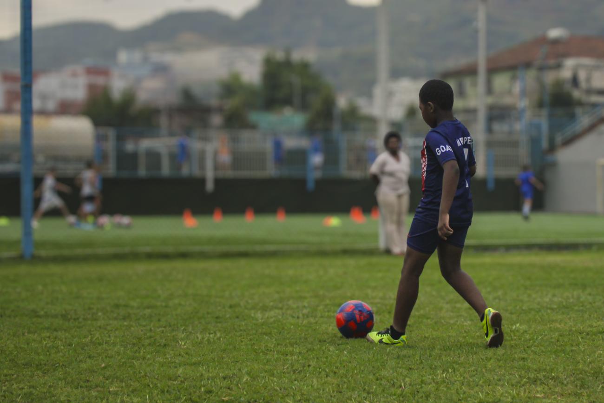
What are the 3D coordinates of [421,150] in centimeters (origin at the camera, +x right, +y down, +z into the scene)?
(83, -35, 566)

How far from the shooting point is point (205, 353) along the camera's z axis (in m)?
5.50

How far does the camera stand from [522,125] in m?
34.3

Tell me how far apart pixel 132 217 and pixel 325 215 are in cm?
667

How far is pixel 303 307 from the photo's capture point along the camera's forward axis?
7586mm

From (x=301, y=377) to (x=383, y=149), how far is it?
972cm

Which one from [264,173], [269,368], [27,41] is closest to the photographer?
[269,368]

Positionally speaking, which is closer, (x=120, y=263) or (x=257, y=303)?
(x=257, y=303)

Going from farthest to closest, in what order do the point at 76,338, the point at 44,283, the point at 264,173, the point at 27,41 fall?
1. the point at 264,173
2. the point at 27,41
3. the point at 44,283
4. the point at 76,338

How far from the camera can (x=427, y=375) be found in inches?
188

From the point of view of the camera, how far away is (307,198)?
28.5 m

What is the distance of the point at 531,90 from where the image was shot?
40.7 meters

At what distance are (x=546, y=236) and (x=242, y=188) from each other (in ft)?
41.4

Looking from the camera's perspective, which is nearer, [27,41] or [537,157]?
[27,41]

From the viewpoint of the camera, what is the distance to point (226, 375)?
4.84 metres

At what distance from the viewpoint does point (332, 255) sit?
44.6 feet

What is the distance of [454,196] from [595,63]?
33200 millimetres

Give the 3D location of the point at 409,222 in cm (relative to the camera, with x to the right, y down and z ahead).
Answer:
(254, 51, 1934)

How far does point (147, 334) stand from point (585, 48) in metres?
33.4

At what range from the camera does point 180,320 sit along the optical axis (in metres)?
6.87

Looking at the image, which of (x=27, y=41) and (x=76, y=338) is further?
(x=27, y=41)

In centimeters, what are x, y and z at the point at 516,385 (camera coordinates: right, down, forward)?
(119, 102, 451)

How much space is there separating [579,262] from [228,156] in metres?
20.0
